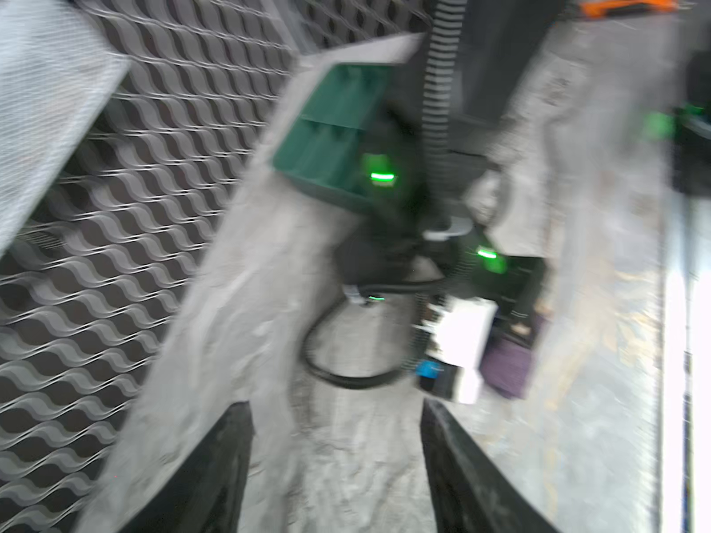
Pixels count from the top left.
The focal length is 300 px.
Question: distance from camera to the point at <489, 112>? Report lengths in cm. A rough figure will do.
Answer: Close to 18 cm.

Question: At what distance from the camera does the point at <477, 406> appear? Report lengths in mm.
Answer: I'd estimate 355 mm.

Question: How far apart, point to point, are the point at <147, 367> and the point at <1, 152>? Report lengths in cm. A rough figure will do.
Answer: Roughly 43 cm in a straight line.

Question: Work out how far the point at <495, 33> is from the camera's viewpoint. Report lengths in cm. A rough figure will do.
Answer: That's 16 cm.

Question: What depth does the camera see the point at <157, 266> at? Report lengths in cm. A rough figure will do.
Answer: Approximately 58 cm.

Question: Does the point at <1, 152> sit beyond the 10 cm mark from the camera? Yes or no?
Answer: Yes

